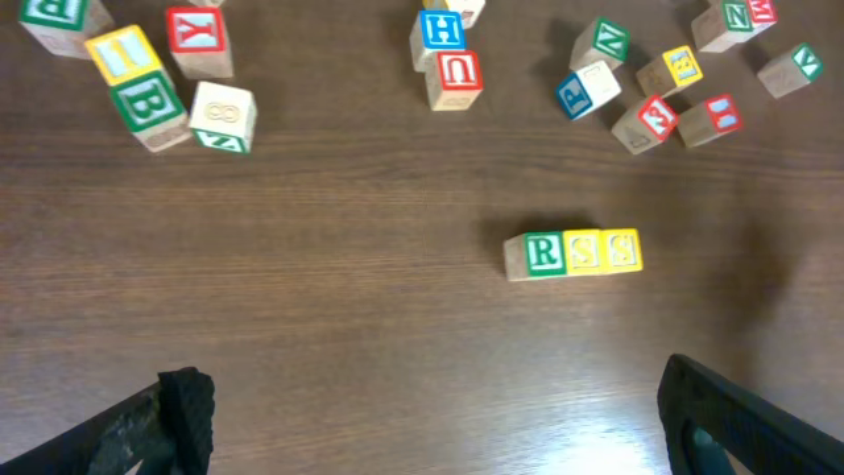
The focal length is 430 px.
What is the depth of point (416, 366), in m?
0.28
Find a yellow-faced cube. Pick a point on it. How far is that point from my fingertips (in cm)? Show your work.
Where the fingertips would meet: at (418, 390), depth ≈ 9.5 cm
Yellow-faced cube: at (620, 239), depth ≈ 30.4 cm
Forward = object depth - fingertip depth = 30.4 - 9.5 = 20.9 cm
Right of the fingertips ≈ 14.2 cm
Down from the fingertips ≈ -3.3 cm
Distance = √(forward² + right² + down²) = √(20.9² + 14.2² + (-3.3)²) = 25.5 cm
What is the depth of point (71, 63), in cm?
26.4
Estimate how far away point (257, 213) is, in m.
0.28
